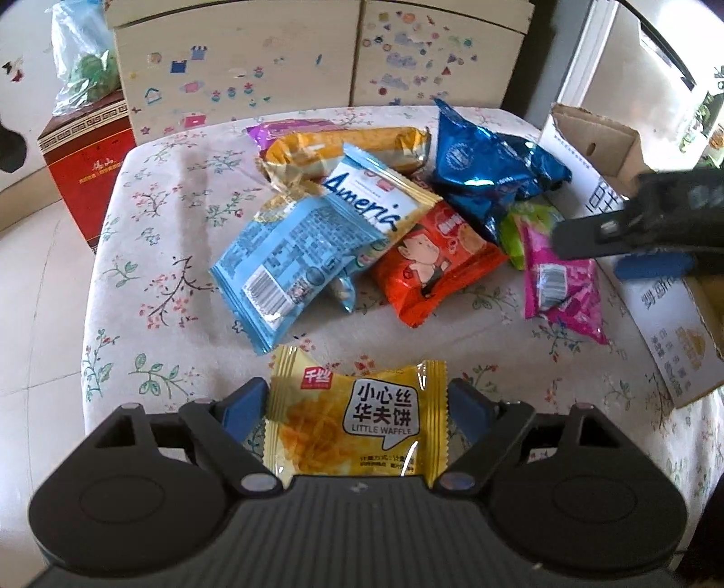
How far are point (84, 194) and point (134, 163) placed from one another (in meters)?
0.300

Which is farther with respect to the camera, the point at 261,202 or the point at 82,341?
the point at 82,341

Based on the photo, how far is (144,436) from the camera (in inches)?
2.71

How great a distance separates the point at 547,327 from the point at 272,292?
16.9 centimetres

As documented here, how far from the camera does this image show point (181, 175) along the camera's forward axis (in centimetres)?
25.1

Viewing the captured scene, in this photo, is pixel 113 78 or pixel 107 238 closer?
pixel 107 238

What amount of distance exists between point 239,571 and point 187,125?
39.6cm

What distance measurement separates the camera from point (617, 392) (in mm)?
169

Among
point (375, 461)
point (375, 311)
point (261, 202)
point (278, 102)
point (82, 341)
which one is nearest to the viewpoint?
point (375, 461)

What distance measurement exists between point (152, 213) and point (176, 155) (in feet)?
0.303

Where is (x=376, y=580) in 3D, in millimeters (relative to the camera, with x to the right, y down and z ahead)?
(3, 40, 36)

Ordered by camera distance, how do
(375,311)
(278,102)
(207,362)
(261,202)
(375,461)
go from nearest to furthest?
1. (375,461)
2. (207,362)
3. (375,311)
4. (261,202)
5. (278,102)

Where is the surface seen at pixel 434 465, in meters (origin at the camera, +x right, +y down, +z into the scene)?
(0.029, 0.062, 0.116)

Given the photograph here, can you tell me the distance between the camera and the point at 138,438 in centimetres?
6.7

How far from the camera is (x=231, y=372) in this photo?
15.5 centimetres

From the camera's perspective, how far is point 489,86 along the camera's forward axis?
399mm

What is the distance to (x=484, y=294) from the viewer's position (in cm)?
20.3

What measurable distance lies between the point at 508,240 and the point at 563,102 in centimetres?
38.8

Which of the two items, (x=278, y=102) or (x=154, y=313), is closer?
(x=154, y=313)

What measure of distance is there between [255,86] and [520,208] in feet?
0.972

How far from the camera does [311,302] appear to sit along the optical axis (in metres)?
0.182

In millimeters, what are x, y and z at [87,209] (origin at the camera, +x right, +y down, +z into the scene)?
(-492, -171, 446)

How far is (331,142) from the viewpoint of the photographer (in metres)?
0.191
